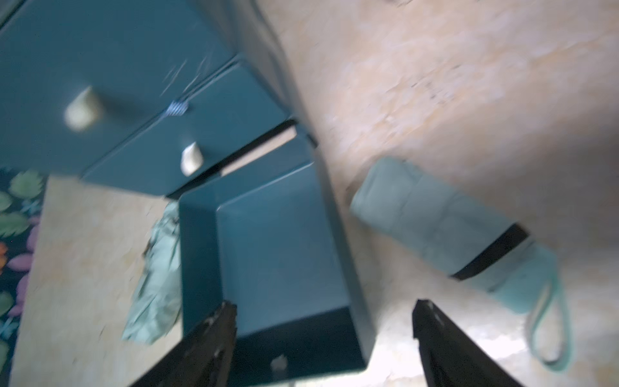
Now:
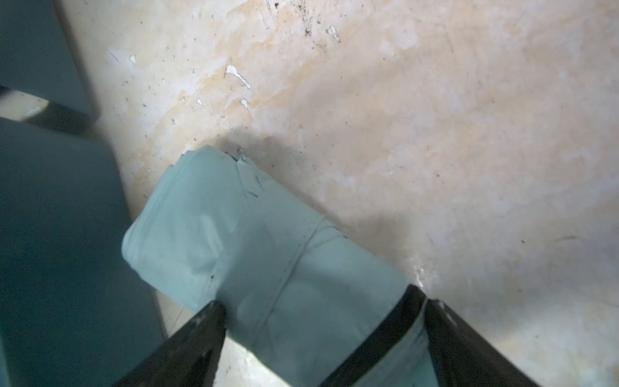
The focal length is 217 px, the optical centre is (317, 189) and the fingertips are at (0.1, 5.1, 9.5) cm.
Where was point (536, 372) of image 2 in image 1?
out of view
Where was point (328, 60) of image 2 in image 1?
[447, 109]
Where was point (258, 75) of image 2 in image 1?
[405, 120]
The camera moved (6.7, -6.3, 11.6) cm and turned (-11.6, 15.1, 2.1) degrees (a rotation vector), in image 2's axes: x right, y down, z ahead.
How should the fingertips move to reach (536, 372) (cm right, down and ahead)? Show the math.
Match in image 1: out of view, so can't triangulate
Depth: about 11.0 cm
Right of the camera: about 11.1 cm
Down from the camera: about 8.7 cm
Offset = (right, down, depth) - fingertips = (11.1, 8.7, 11.0) - (0.1, 5.1, 9.5) = (11.0, 3.6, 1.5) cm
Between the fingers? no
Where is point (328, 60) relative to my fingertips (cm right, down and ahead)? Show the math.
Match in image 1: (447, 109)
Lens distortion: small
With the camera's turn undone = (447, 109) rotated by (11.6, -15.1, -2.1) degrees = (383, 63)
Disparity in x = 383 - 328 = 55 px
Pixels from centre = 383 - 317 = 66 px
Depth = (focal length * move right - pixels from centre * move ahead) / disparity = (217 * 6.7 - 66 * 11.6) / 55 = (1453.9 - 765.6) / 55 = 688.3 / 55 = 12.5 cm
Right of the camera: about 0.6 cm
Down from the camera: about -7.0 cm
Offset = (right, down, depth) - fingertips = (0.6, -7.0, 12.5) - (0.1, 5.1, 9.5) = (0.5, -12.1, 3.0) cm
Between the fingers? no
